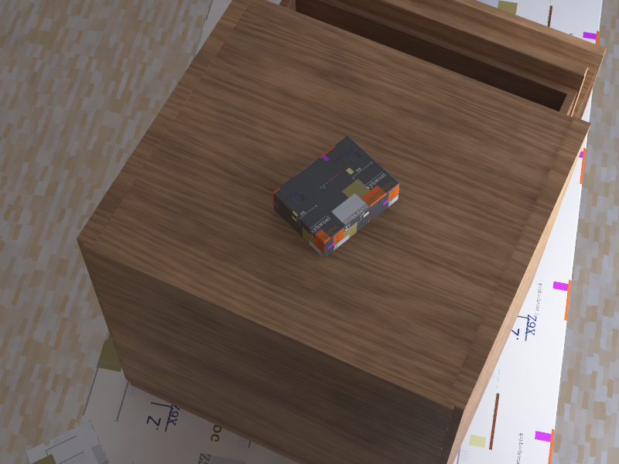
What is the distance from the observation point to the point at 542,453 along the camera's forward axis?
4.385ft

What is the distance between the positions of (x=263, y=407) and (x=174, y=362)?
10.2 centimetres

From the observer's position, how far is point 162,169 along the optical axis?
3.668 feet

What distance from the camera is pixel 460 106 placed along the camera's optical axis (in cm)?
115.3

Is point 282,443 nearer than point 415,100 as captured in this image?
No

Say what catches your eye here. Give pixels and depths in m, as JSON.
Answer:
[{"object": "box", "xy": [335, 196], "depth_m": 1.070}]

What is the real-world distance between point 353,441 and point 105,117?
1242mm

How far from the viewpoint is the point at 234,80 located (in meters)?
1.17

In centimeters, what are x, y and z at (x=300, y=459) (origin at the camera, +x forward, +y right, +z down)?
(131.6, -1.0, 24.8)

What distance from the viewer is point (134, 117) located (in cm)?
227.4

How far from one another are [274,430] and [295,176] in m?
0.32

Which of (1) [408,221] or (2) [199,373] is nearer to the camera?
(1) [408,221]

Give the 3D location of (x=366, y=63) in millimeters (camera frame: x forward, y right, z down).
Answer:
(1177, 55, -165)

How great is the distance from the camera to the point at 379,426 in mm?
1118

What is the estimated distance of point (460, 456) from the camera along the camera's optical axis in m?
1.33

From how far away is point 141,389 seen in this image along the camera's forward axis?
1.37 meters

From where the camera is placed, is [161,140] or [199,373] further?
[199,373]

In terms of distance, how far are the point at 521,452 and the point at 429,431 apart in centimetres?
30.3
